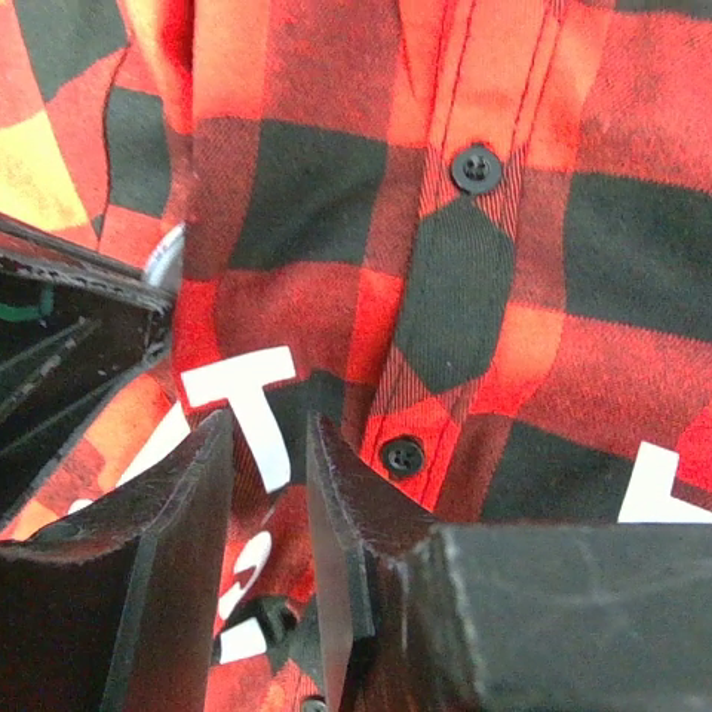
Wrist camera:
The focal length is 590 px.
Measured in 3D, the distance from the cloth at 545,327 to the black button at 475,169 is 43 millimetres.
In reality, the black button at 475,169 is 12 millimetres wide.
